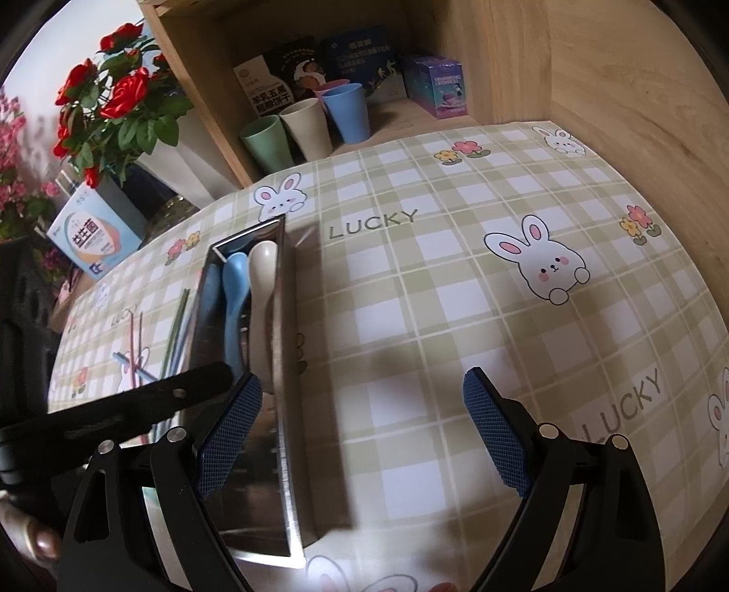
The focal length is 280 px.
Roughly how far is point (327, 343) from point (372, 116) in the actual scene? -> 51.4 cm
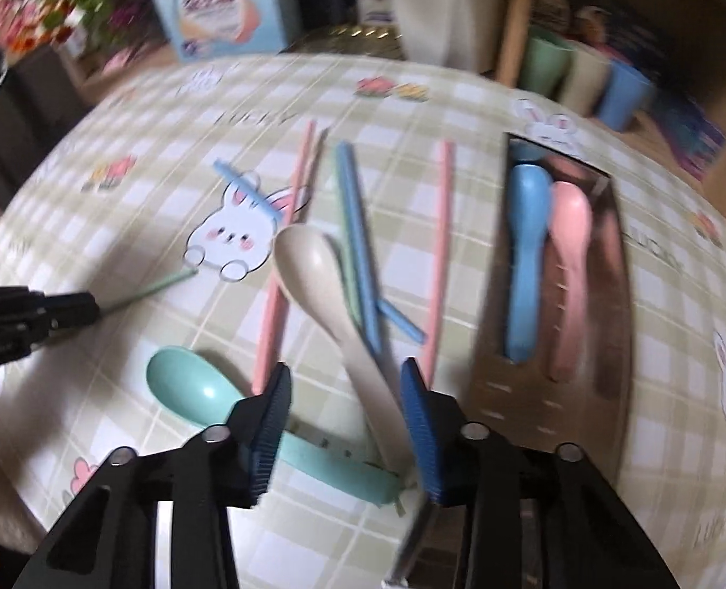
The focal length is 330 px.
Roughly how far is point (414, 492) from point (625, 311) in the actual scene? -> 18.9 cm
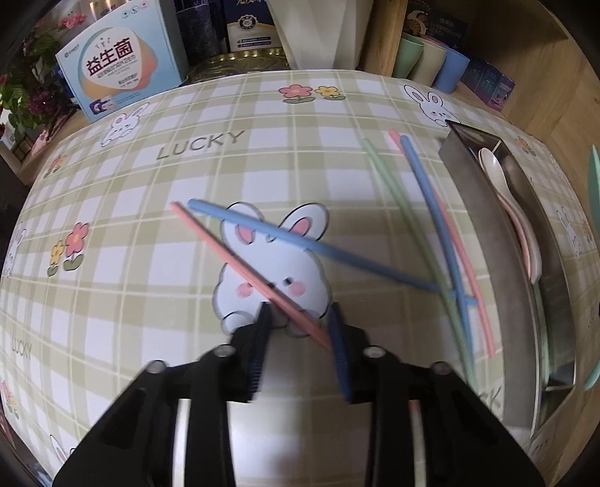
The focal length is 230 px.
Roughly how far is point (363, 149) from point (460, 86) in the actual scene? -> 52.7 cm
